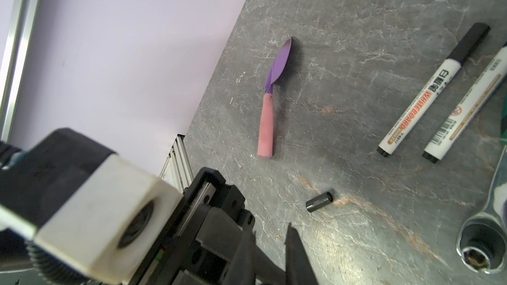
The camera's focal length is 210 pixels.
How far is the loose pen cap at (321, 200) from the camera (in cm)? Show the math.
Physical size: about 3.8 cm
Opposite edges: (305, 208), (332, 195)
Apparent size = sqrt((332 - 305)^2 + (208 - 195)^2) = 30 px
Depth = focal length * physical size / apparent size = 210 * 3.8 / 30 = 26.6 cm
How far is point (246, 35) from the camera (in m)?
0.510
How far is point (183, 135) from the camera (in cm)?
70.4
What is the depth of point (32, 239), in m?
0.070
